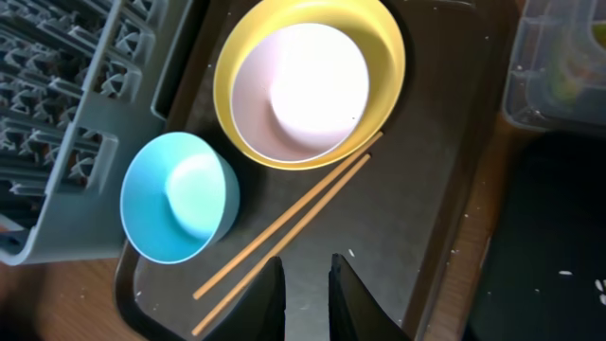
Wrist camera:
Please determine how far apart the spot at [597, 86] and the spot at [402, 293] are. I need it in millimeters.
Estimated: 186 millimeters.

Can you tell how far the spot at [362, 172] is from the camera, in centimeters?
I'd say 27 centimeters.

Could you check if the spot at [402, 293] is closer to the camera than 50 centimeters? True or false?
true

